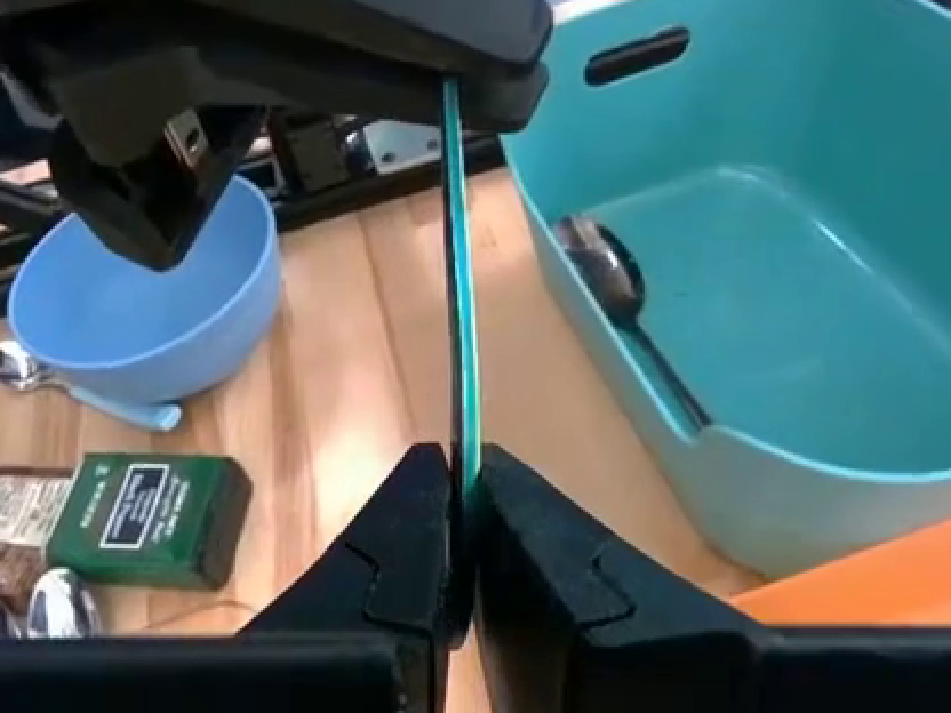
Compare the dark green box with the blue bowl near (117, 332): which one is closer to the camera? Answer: the dark green box
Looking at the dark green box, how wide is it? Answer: 61 millimeters
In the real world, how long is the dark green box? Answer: 85 millimeters
